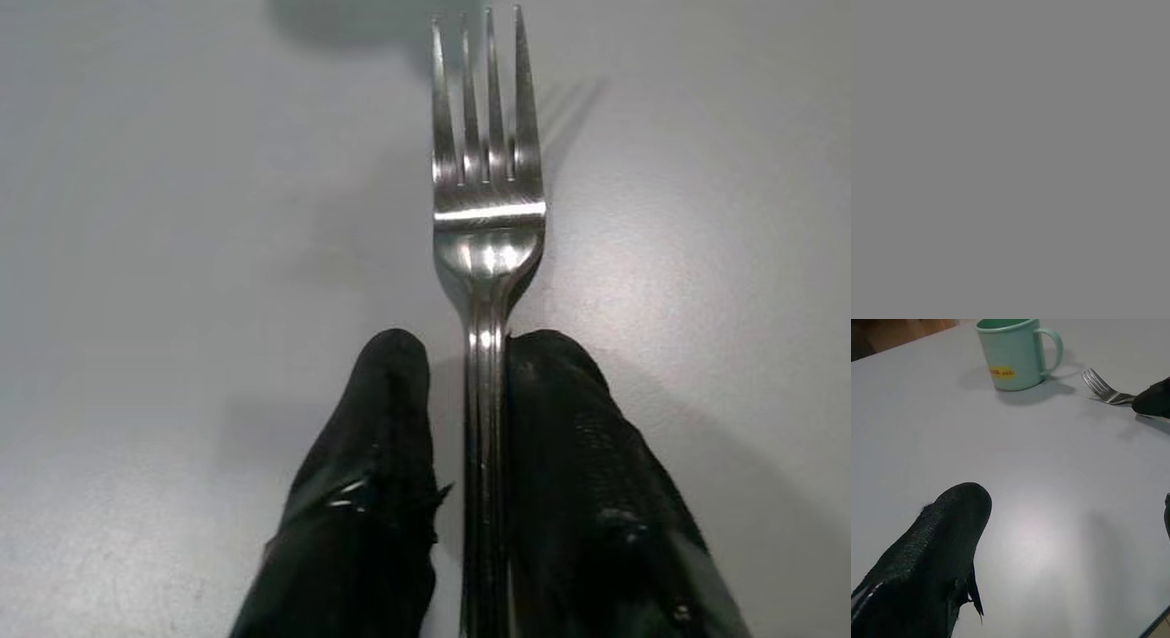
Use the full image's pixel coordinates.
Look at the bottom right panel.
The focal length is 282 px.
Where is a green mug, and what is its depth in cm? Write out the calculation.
Pixel: (1014, 348)
Edge pixels: (986, 359), (1059, 335)
Apparent size = sqrt((1059 - 986)^2 + (359 - 335)^2) = 77 px
Physical size ≈ 9.3 cm
Depth = focal length * physical size / apparent size = 282 * 9.3 / 77 = 34.1 cm
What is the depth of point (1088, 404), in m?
0.31
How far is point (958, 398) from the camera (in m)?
0.37
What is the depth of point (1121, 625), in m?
0.15
